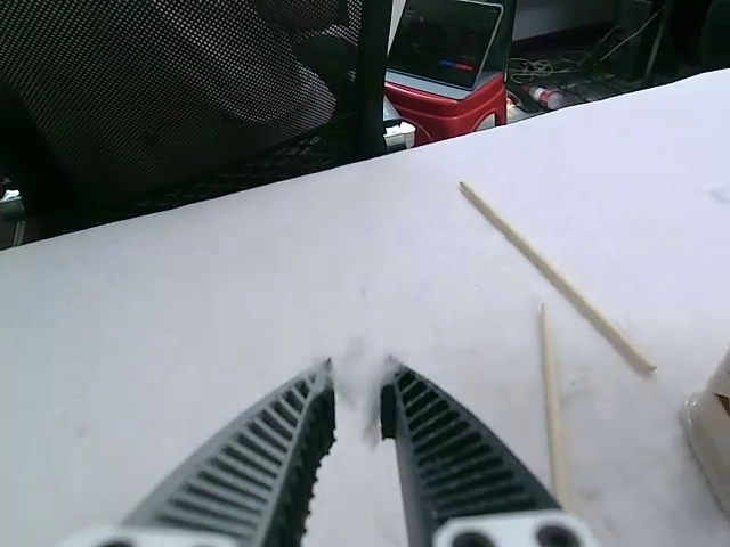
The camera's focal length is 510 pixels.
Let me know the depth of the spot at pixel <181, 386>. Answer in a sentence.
The depth at the spot at pixel <181, 386> is 11.0 inches.
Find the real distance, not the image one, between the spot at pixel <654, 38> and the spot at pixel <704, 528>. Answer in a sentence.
A straight line from the spot at pixel <654, 38> to the spot at pixel <704, 528> would be 95.9 inches long.
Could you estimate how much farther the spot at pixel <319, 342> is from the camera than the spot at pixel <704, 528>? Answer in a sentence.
The depth gap between the spot at pixel <704, 528> and the farther spot at pixel <319, 342> is 3.4 inches.
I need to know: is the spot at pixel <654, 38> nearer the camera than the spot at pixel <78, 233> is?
no
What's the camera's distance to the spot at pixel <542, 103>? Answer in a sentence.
The distance from the camera to the spot at pixel <542, 103> is 87.1 inches.
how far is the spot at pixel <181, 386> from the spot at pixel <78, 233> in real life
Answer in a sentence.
The spot at pixel <78, 233> and the spot at pixel <181, 386> are 7.3 inches apart.
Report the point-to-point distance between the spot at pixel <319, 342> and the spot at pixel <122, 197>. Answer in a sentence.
Measured in 3D, the distance from the spot at pixel <319, 342> to the spot at pixel <122, 197> is 16.1 inches.
